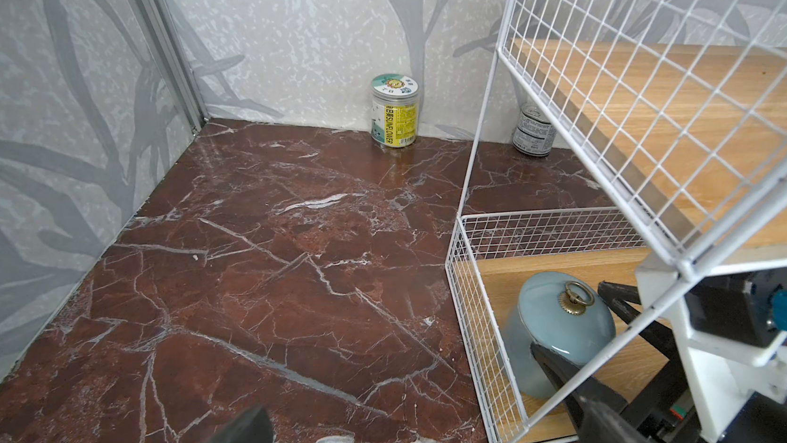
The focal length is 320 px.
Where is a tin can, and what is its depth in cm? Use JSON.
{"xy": [393, 90], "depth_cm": 50.4}
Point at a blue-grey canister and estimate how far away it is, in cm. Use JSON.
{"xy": [559, 316], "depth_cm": 25.3}
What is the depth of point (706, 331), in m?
0.144
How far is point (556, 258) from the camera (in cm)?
41.7
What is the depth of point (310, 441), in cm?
26.9
